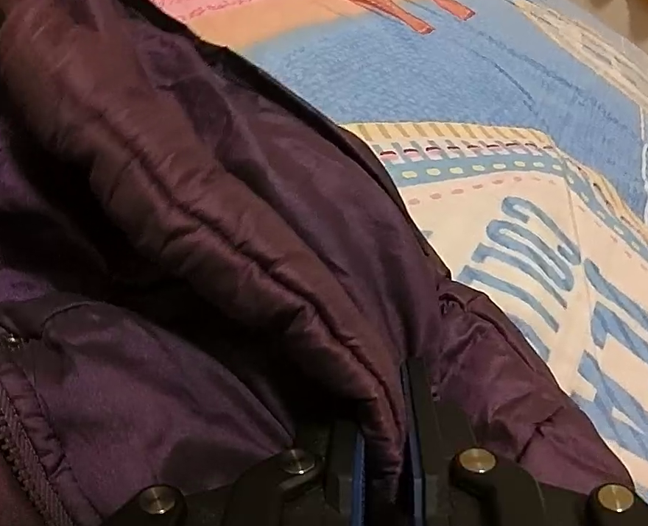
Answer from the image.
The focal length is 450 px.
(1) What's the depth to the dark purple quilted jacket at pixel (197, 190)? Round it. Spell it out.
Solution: ten centimetres
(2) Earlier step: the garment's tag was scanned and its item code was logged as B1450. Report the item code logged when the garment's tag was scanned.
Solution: B1450
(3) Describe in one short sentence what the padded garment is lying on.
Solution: The padded garment is lying on a colourful printed fabric.
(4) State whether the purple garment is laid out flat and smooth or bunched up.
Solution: bunched up
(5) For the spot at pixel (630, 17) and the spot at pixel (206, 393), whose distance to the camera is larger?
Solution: the spot at pixel (630, 17)
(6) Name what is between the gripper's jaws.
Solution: a fold of the dark purple padded garment
